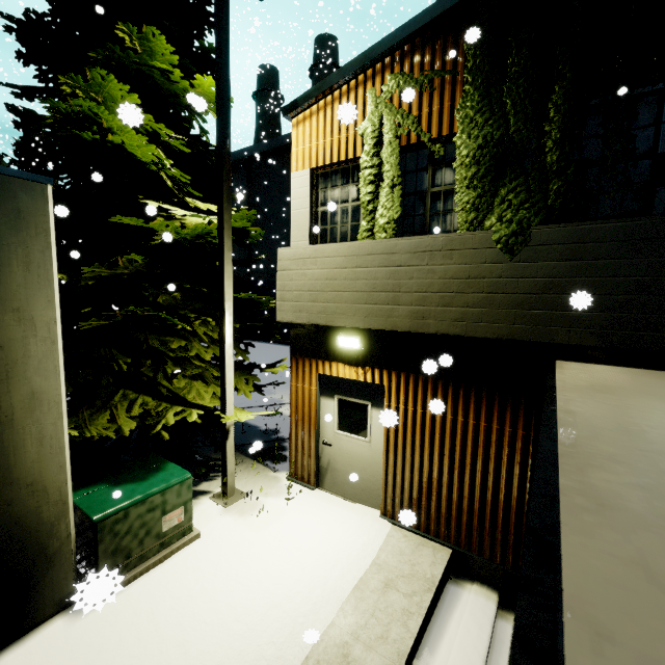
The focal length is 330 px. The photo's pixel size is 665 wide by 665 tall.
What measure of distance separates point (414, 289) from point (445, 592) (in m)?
4.67

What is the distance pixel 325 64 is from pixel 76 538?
3846 cm

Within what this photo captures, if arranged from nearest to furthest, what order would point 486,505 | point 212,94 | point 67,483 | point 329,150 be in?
point 67,483
point 486,505
point 329,150
point 212,94

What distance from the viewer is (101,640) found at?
12.3ft

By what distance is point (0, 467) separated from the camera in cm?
352

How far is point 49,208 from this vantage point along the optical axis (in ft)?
12.1

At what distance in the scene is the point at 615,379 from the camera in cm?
291

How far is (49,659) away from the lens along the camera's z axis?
11.7 feet

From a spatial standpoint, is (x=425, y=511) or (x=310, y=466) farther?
(x=310, y=466)

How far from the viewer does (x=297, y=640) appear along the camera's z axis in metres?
3.80

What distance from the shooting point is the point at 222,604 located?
166 inches

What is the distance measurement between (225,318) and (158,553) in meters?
3.74

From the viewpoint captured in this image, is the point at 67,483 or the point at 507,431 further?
the point at 507,431

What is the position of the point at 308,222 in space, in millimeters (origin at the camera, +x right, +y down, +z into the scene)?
(-482, -2165, 6566)

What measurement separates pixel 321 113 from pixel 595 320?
563cm

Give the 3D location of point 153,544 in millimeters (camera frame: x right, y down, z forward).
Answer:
(-2603, 3085, 4828)

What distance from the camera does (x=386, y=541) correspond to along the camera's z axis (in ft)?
18.2

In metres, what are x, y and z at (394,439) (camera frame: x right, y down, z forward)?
(1.09, 1.88, 5.88)

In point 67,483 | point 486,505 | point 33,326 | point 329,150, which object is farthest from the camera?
point 329,150

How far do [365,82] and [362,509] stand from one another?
302 inches

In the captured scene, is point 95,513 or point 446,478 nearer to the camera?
point 95,513

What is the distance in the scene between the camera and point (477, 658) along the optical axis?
4062mm

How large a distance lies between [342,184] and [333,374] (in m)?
3.61
